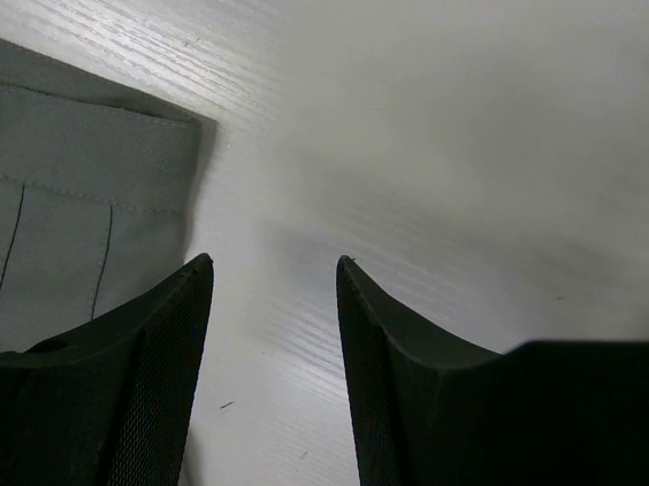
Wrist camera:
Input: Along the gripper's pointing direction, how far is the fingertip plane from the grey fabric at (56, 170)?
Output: 5.3 centimetres
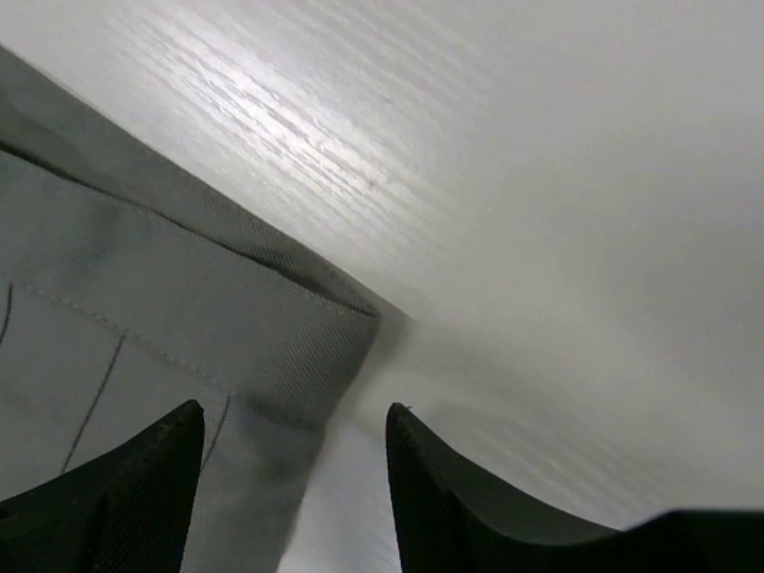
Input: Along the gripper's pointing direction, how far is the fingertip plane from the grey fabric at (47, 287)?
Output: 5.2 centimetres
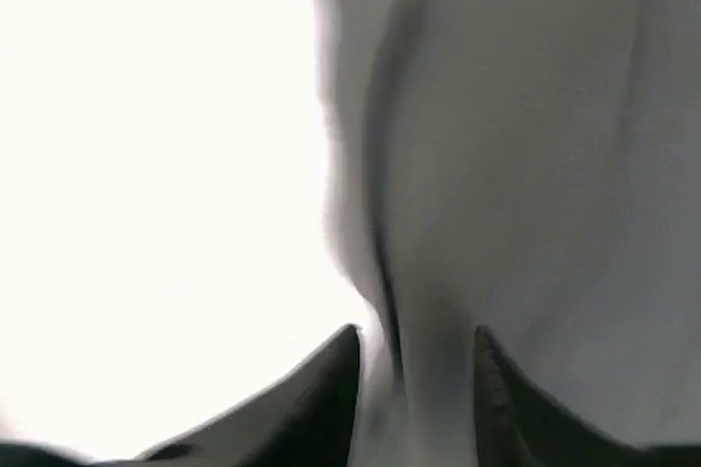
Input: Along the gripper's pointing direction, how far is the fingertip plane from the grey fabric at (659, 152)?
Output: 8.1 centimetres
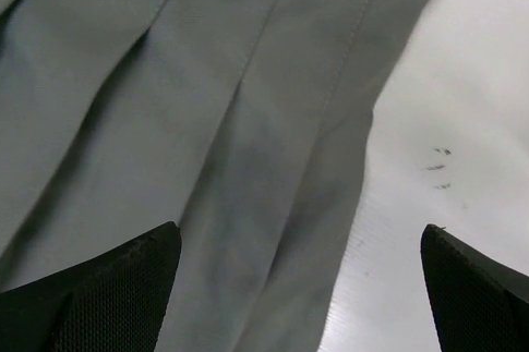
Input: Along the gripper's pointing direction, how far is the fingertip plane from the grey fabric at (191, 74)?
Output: 10.4 centimetres
